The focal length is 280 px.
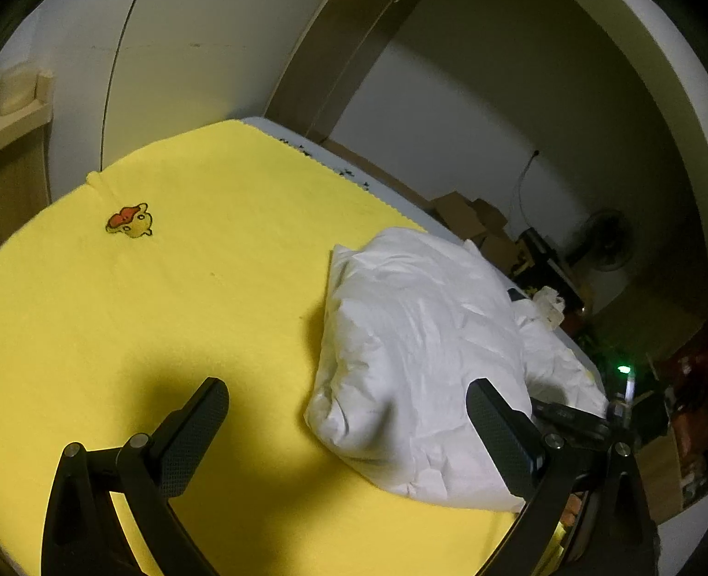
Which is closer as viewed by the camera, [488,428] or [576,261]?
[488,428]

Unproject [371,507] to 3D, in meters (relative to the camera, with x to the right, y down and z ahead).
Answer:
(0.015, 0.181, 0.184)

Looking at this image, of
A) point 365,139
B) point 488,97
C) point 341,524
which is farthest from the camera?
point 365,139

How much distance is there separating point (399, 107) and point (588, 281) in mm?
2065

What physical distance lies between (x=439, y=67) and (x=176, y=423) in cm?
193.4

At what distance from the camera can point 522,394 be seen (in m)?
0.277

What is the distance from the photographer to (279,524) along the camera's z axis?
146mm

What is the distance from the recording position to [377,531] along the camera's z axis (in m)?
0.170

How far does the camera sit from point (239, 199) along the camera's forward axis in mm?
344

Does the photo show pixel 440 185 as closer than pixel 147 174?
No

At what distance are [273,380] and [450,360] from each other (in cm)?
16.9

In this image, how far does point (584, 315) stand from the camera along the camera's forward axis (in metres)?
1.564

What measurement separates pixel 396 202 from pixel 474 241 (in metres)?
0.925

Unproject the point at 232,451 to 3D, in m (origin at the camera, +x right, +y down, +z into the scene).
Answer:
(-0.088, 0.118, 0.168)

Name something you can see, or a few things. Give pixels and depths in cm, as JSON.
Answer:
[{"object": "yellow blanket", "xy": [169, 310], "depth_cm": 20.7}]

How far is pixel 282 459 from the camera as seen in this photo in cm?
18.2

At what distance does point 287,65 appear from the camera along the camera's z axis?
0.528 m

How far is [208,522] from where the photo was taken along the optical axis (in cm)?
12.3
